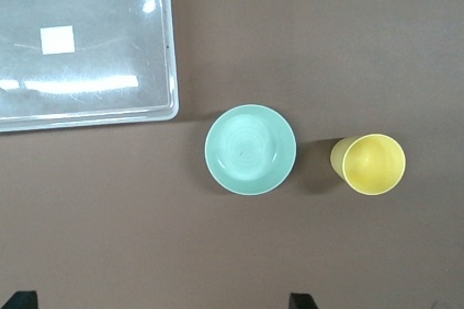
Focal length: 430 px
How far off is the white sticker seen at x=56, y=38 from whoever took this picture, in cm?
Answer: The white sticker seen at x=56, y=38 sits about 58.7 cm away.
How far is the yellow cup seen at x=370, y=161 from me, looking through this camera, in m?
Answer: I'd estimate 0.578 m.
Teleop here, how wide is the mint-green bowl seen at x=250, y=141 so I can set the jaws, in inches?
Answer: About 4.8 in, judging by the image.
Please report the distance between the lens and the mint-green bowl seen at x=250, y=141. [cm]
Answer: Approximately 60.0 cm.
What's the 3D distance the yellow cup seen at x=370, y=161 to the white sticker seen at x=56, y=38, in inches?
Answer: About 18.2 in apart.
